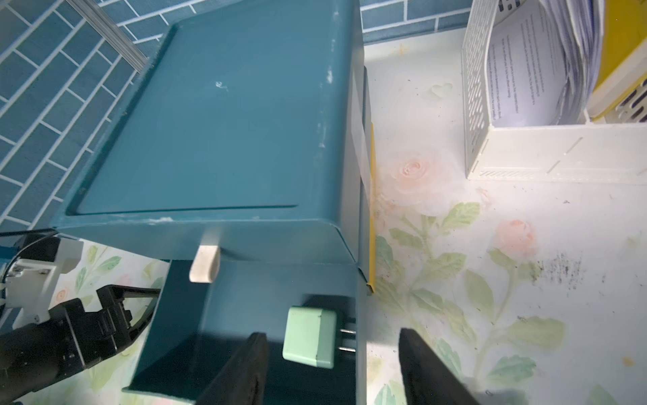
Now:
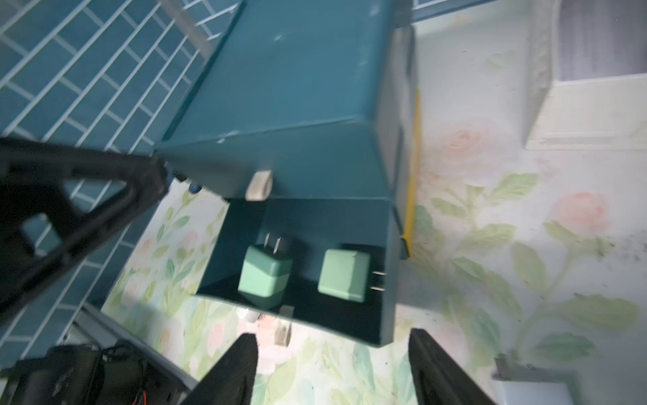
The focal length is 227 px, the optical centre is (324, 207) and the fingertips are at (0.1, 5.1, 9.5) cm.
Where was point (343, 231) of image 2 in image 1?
[305, 281]
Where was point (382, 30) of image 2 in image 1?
[339, 106]
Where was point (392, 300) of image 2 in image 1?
[362, 350]
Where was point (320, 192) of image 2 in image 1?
[278, 260]
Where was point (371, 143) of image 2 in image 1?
[333, 237]
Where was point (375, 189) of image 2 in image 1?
[340, 259]
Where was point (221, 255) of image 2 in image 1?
[162, 327]
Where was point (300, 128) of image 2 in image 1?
[251, 224]
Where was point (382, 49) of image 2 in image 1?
[340, 130]
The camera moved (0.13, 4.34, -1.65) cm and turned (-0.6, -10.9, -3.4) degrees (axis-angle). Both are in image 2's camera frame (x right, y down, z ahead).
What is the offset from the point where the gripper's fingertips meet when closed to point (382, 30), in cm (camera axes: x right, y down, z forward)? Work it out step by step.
Same point in image 1: (339, 106)
Lens distortion: small, but non-square pixels can throw off triangulation
Depth ~ 13.1 cm
Right of the camera ~ 3.4 cm
Down from the camera ~ -9.5 cm
Offset = (right, down, depth) - fingertips = (3.4, -9.5, 13.1) - (0.1, 5.1, 9.5) = (3.3, -14.6, 3.6) cm
If I closed now, would that point be between the fingertips? no
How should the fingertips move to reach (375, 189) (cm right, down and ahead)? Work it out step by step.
Same point in image 1: (340, 259)
Lens distortion: small
Without the rotation = (340, 259) rotated by (0.6, 10.9, 3.4) degrees = (381, 260)
Disparity in y = 260 - 189 = 71 px
Pixels from centre = 260 - 207 = 53 px
Depth = (focal length * move down - pixels from centre * move ahead) / disparity = (227 * 4.34 - 53 * (-1.65)) / 71 = (985.18 - (-87.45)) / 71 = 1072.63 / 71 = 15.1 cm
Right of the camera = (x - centre x) * depth / focal length = (375 - 324) * 15.1 / 227 = 3.4 cm
Down from the camera = (y - centre y) * depth / focal length = (189 - 207) * 15.1 / 227 = -1.2 cm
Offset = (right, down, depth) - fingertips = (3.4, -1.2, 15.1) - (0.1, 5.1, 9.5) = (3.3, -6.3, 5.6) cm
If I closed now, would that point be between the fingertips? no
